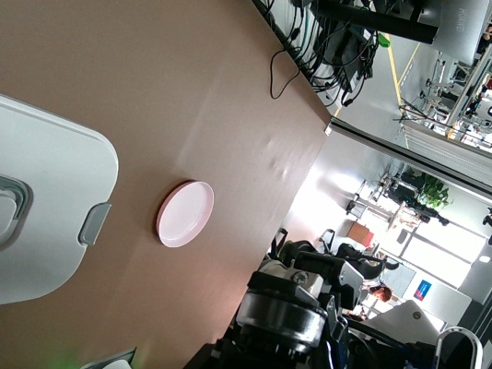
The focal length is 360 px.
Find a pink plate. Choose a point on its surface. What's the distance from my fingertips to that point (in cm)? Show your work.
Where the fingertips would meet: at (264, 360), depth ≈ 16.4 cm
Pink plate: at (183, 216), depth ≈ 90.4 cm
Ahead = object depth - fingertip depth = 90.4 - 16.4 = 74.0 cm
Right of the fingertips ≈ -25.0 cm
Down from the fingertips ≈ -8.5 cm
Distance = sqrt(ahead^2 + right^2 + down^2) = sqrt(74.0^2 + (-25.0)^2 + (-8.5)^2) = 78.6 cm
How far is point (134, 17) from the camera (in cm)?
56.1
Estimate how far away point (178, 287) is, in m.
1.069
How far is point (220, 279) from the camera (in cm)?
130.3
